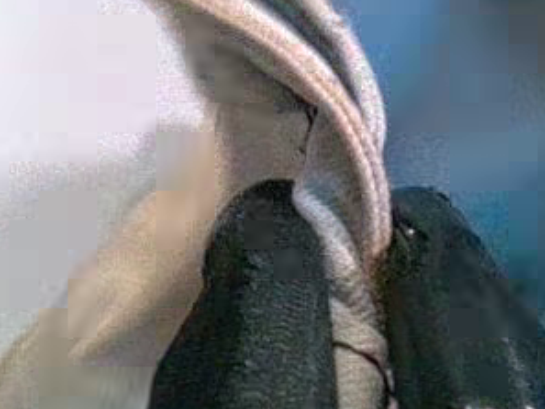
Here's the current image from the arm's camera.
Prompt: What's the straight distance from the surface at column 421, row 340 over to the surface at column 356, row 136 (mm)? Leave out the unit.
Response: 21

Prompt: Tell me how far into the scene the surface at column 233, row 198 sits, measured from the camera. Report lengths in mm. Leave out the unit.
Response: 82

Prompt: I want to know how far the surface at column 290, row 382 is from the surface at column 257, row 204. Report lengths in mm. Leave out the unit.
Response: 22

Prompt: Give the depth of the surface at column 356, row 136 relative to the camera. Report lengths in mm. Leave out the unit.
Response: 75

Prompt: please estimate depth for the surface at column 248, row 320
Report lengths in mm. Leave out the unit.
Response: 65

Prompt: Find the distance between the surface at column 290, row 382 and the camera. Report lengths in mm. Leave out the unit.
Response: 62

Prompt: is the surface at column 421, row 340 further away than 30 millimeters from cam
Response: Yep

